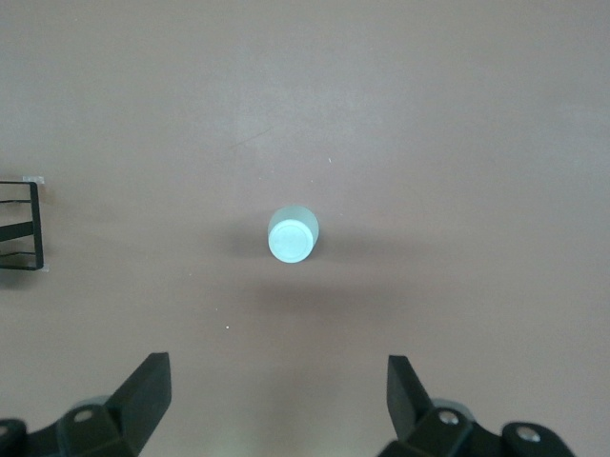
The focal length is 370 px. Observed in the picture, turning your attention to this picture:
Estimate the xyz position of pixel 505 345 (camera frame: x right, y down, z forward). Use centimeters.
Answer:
(31.2, 18.2, 57.7)

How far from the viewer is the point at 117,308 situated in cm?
56.9

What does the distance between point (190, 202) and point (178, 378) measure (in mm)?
286

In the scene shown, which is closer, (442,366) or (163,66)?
(163,66)

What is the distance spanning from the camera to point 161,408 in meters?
0.142

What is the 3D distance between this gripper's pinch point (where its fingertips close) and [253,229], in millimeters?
394

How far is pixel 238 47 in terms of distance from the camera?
0.502 m

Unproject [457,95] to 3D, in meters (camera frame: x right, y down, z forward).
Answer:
(0.210, -0.188, 0.511)

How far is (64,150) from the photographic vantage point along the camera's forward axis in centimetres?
52.7

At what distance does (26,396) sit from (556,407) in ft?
2.827

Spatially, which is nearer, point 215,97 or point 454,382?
point 215,97

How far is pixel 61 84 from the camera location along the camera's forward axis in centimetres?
51.1

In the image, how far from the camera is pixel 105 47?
0.502 m

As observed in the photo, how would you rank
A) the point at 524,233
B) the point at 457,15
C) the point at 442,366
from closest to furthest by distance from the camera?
the point at 457,15 → the point at 524,233 → the point at 442,366

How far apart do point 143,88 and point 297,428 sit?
576 mm

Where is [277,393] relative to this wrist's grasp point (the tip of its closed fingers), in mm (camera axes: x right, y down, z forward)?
(-37, 205, 429)

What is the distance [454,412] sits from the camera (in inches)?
4.17

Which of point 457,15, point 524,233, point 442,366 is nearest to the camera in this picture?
point 457,15

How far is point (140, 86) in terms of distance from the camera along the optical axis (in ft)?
1.676

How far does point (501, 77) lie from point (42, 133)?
2.144ft

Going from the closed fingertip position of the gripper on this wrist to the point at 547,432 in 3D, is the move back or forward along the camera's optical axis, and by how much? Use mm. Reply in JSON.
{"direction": "back", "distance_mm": 69}

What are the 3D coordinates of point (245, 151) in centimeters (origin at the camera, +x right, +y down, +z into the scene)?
(-8.8, -11.2, 52.7)

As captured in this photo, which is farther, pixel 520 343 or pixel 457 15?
pixel 520 343

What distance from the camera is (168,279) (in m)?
0.560

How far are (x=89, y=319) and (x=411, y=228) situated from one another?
51.5 centimetres

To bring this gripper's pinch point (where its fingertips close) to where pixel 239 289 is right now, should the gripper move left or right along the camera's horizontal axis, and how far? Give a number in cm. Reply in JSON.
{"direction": "left", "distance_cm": 9.2}

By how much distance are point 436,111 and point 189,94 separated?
1.137 feet
